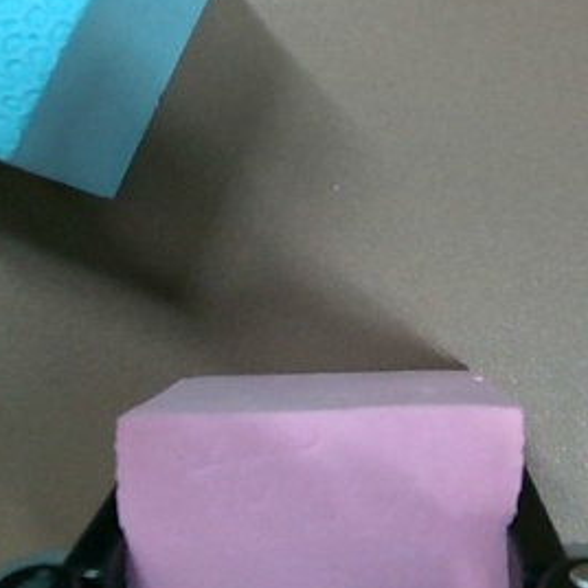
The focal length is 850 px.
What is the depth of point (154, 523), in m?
0.126
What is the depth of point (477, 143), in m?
0.194
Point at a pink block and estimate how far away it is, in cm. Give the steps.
Location: (314, 521)
Opposite edges: (126, 539), (505, 539)
Span in the image = 505 − 126 = 379 px
True span ≈ 5.7 cm
Distance = focal length × true span ÷ span in the image = 850 × 5.7 ÷ 379 = 12.8 cm
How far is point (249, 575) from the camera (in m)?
0.127
